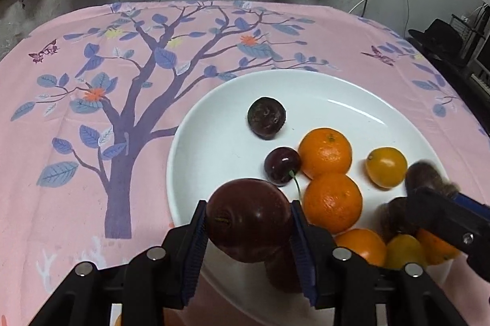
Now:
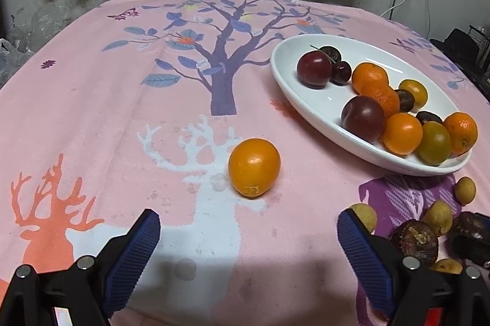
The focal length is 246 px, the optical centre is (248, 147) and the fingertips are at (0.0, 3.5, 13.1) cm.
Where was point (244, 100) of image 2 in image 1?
[141, 210]
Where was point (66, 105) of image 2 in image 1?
out of view
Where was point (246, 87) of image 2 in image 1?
[146, 184]
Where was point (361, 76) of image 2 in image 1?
[311, 156]
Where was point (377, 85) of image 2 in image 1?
[331, 183]
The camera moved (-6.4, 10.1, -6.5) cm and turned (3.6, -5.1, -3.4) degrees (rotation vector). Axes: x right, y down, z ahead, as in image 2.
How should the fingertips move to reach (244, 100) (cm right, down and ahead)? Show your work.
Same point in image 1: (141, 210)
Lens distortion: large, but it has little effect on this depth
Corrected for the turn = (141, 210) rotated by (-3.6, 5.1, 3.4) degrees = (161, 219)
Parallax in y = 219 - 100 = 119 px
Pixels from centre = 219 - 147 = 72 px
Depth = (focal length × move down - pixels from centre × move ahead) / parallax = (246 × 10.1 - 72 × (-6.5)) / 119 = (2484.6 - (-468)) / 119 = 2952.6 / 119 = 24.8 cm
Right of the camera = (x - centre x) × depth / focal length = (244 - 248) × 24.8 / 246 = -0.4 cm
Down from the camera = (y - centre y) × depth / focal length = (100 - 147) × 24.8 / 246 = -4.7 cm
From the fingertips = (right, down, depth) - fingertips = (-0.4, -4.7, 24.8) - (0.0, 3.5, 13.1) = (-0.4, -8.2, 11.7) cm
Would closing now pinch that exact spot? no
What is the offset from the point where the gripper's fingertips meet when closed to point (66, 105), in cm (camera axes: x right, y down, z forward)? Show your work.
Same point in image 1: out of view, so can't triangulate
Depth by eye ≈ 20.5 cm
Right of the camera ≈ -19.2 cm
Down from the camera ≈ -4.5 cm
From the fingertips = (right, down, depth) - fingertips = (-19.2, -4.5, 20.5) - (0.0, 3.5, 13.1) = (-19.2, -8.0, 7.4) cm
Would closing now pinch that exact spot? no
